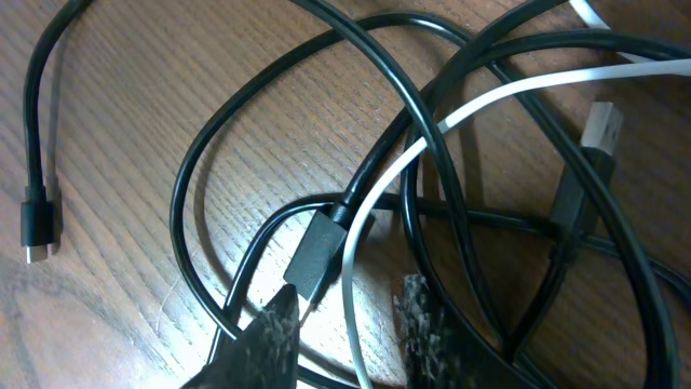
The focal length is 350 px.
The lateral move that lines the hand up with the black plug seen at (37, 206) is thirteen centimetres to the left.
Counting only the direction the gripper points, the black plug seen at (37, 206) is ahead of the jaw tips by six centimetres.
